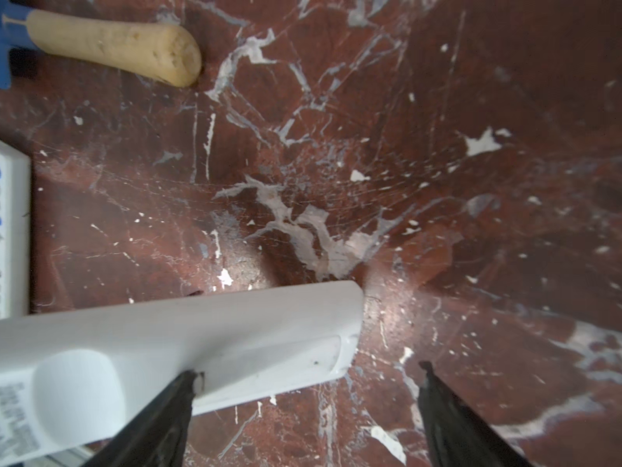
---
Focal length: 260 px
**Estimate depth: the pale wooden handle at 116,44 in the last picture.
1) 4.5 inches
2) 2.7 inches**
1

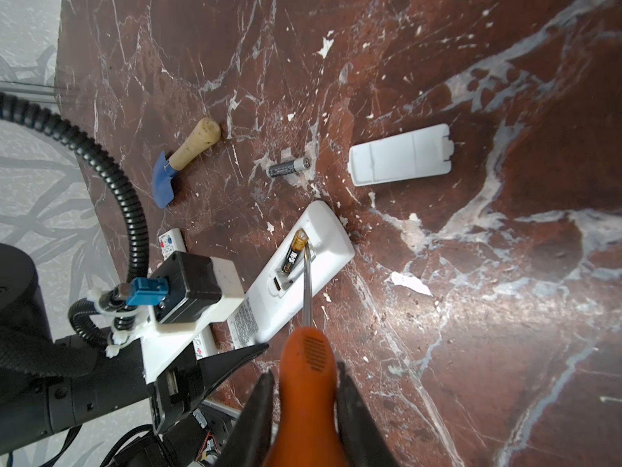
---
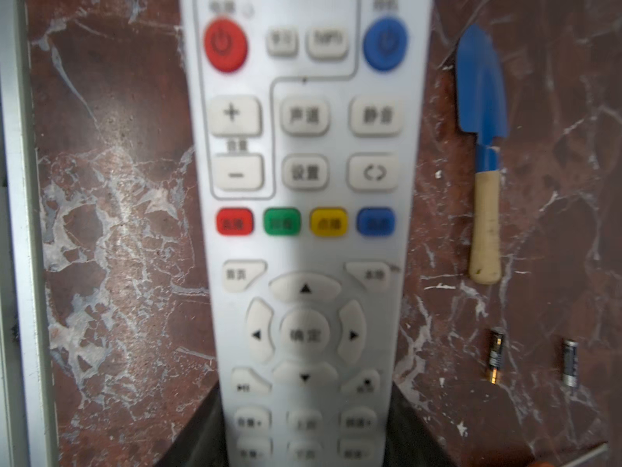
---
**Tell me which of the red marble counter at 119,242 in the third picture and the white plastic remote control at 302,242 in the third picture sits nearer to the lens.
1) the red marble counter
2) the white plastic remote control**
2

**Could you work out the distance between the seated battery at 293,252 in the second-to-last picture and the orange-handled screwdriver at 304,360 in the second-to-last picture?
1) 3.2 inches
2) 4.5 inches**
2

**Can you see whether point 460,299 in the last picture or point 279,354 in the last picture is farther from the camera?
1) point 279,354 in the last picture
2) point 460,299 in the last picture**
2

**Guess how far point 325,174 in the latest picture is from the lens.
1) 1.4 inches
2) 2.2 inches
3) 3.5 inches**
2

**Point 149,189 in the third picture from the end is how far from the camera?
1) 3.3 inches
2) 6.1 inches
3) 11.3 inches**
2

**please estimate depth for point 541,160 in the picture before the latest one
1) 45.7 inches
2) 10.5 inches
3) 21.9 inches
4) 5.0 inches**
4

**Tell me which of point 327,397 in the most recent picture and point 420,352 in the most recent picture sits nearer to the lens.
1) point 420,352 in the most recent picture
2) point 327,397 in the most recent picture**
2

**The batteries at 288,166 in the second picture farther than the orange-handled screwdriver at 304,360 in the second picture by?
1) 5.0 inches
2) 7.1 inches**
1

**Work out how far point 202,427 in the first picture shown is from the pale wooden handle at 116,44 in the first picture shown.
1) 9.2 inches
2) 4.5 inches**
1

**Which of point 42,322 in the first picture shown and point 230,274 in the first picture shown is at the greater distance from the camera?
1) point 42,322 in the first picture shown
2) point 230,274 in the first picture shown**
2

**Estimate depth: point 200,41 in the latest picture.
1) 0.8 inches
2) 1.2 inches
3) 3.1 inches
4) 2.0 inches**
4

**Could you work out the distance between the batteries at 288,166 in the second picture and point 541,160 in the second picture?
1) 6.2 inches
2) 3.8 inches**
1

